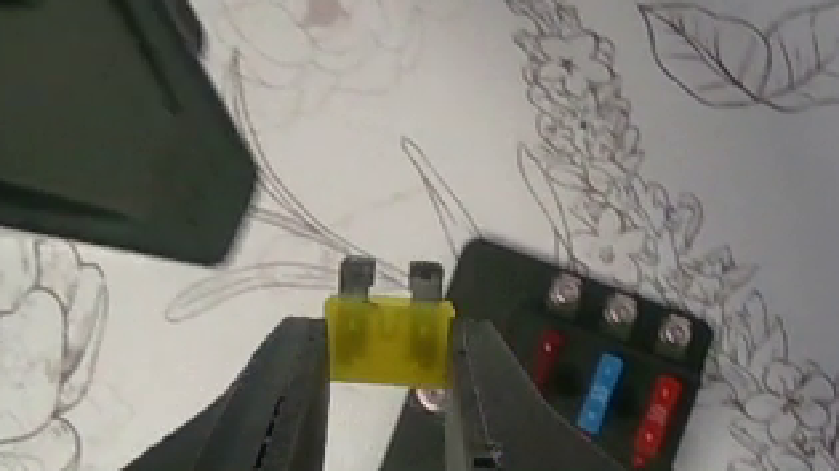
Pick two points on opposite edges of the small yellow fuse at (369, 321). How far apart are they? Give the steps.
True size ~ 1.7 cm
Opposite edges: (325, 318), (447, 327)
Size in pixels = sqrt((447 - 325)**2 + (327 - 318)**2) = 122 px
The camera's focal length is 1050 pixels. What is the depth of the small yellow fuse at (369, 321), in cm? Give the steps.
Depth = focal length * true size / size in pixels = 1050 * 1.7 / 122 = 14.6 cm
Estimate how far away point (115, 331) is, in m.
0.296
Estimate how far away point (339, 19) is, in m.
0.302
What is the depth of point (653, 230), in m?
0.285
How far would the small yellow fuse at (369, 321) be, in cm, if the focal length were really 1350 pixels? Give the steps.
Depth = focal length * true size / size in pixels = 1350 * 1.7 / 122 = 18.8 cm
